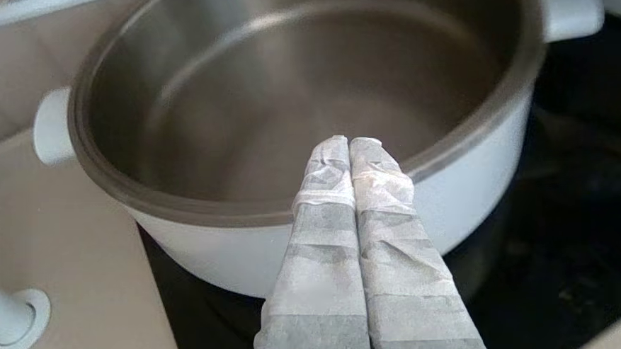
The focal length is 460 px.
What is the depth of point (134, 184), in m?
0.263
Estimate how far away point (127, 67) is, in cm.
38.4
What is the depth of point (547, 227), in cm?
33.5
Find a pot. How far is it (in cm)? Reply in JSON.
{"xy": [364, 33], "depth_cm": 44.6}
